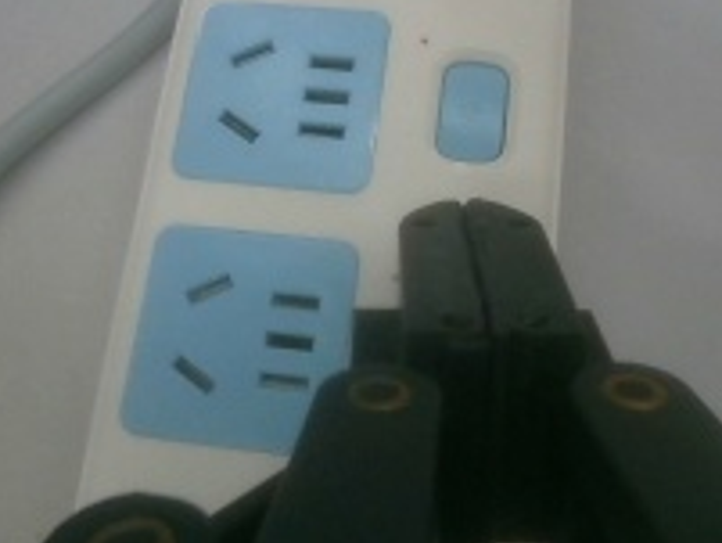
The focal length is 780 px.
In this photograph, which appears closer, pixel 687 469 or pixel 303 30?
pixel 687 469

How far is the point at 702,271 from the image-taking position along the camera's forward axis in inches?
5.86

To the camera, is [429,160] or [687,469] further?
[429,160]

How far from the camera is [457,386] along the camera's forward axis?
8.0cm

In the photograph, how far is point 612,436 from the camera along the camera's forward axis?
0.218 feet

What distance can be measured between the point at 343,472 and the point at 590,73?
0.12m

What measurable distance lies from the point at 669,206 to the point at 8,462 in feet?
0.45

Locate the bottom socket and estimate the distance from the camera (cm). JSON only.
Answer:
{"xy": [246, 339], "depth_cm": 12.4}

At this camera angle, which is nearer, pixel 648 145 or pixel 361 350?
pixel 361 350

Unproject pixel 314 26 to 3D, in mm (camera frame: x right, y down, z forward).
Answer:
(-8, -43, 135)

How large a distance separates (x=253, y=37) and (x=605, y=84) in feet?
0.24

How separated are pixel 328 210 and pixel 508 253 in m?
0.04

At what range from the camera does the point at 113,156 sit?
0.17 meters

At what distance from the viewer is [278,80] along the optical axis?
5.25 inches

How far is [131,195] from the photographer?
16.3 centimetres

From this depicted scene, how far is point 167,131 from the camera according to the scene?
134 mm

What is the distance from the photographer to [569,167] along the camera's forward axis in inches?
6.11

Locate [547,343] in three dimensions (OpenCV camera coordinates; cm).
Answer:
(1.9, 0.7, 7.8)
